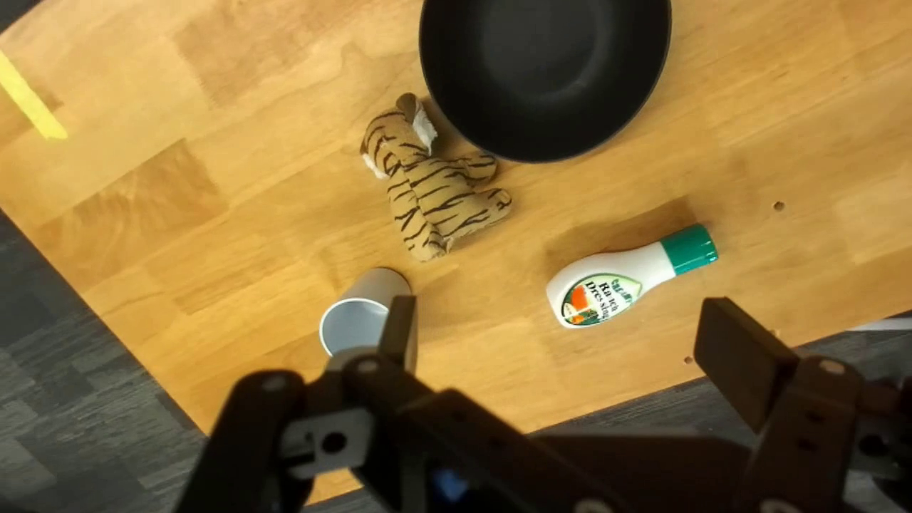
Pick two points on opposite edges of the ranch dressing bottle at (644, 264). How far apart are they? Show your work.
True span ≈ 14.8 cm
Edges: (553, 310), (708, 232)
Span in pixels = sqrt((708 - 553)^2 + (310 - 232)^2) = 174 px
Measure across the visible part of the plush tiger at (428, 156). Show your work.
True span ≈ 12.1 cm
Edges: (400, 98), (466, 235)
Span in pixels = sqrt((466 - 400)^2 + (235 - 98)^2) = 152 px
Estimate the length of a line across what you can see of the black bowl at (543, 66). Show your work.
True span ≈ 16.5 cm
Edges: (426, 80), (656, 80)
Span in pixels = 656 - 426 = 230 px
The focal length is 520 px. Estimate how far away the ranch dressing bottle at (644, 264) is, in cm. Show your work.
Depth = focal length * true span / span in pixels = 520 * 14.8 / 174 = 44.2 cm
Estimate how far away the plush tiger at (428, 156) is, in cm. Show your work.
Depth = focal length * true span / span in pixels = 520 * 12.1 / 152 = 41.4 cm
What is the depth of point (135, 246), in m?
0.548
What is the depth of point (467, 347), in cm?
55.7
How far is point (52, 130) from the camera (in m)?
0.503
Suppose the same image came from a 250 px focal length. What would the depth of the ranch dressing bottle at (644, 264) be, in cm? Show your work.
Depth = focal length * true span / span in pixels = 250 * 14.8 / 174 = 21.3 cm
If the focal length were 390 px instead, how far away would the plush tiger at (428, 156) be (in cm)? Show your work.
Depth = focal length * true span / span in pixels = 390 * 12.1 / 152 = 31.0 cm
